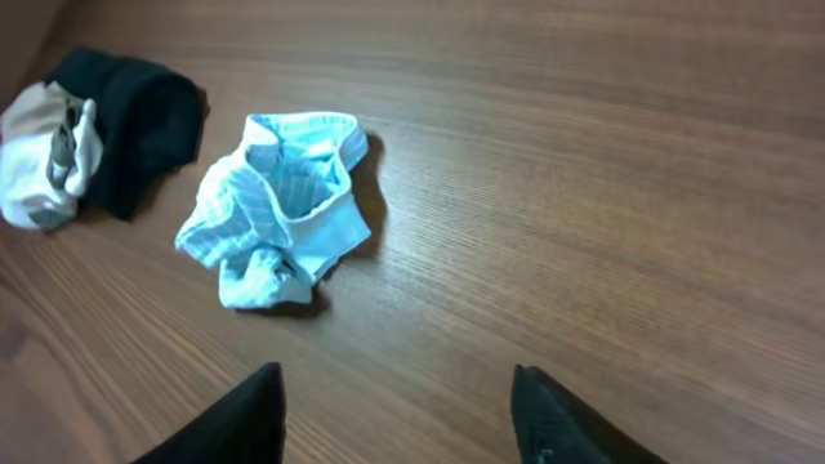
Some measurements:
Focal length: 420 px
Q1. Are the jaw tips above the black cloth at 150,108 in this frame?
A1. no

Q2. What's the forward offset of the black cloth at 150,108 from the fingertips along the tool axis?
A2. 351 mm

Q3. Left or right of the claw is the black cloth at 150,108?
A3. left

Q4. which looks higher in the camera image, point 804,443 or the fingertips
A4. the fingertips

